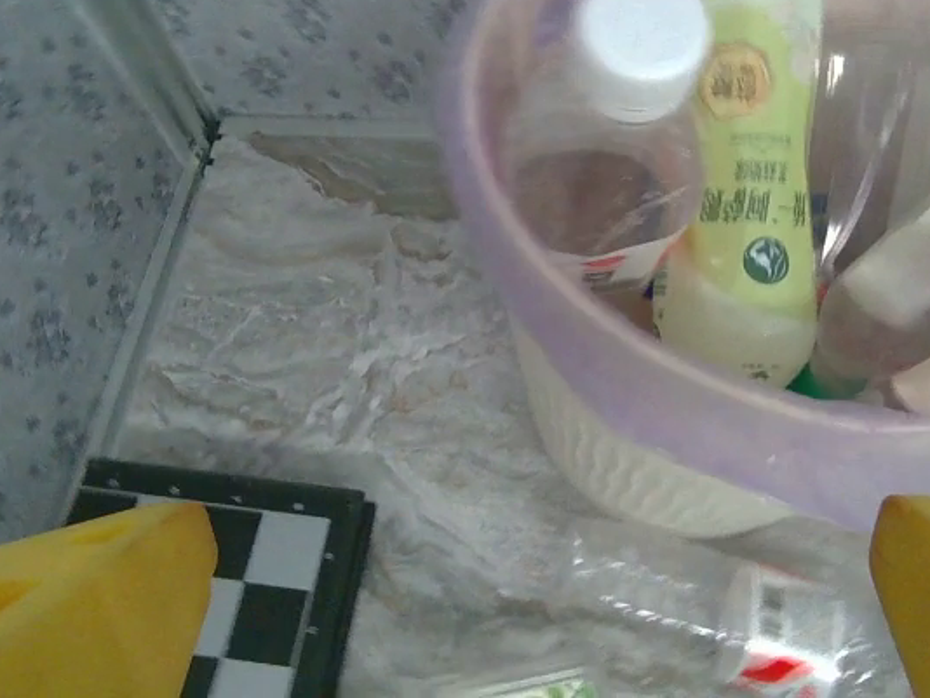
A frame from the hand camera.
Would a student be correct in claiming the camera is closer to the white-capped bottle at column 634, row 37 than to the pale green bottle at column 748, row 141? Return JSON. Answer: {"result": "yes"}
Moving at the same steady speed straight from the camera, which could the gripper reach first, the pale green bottle at column 748, row 141 or the white-capped bottle at column 634, row 37? Return JSON. Answer: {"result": "the white-capped bottle"}
The black-and-white checkerboard at column 260, row 559 should sit in the middle of the final image. Trimming is not allowed, only adding canvas: which side, left or right? Return JSON. Answer: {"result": "left"}
Does moving the pale green bottle at column 748, row 141 to the image centre require decreasing its x-coordinate? Return JSON. Answer: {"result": "yes"}
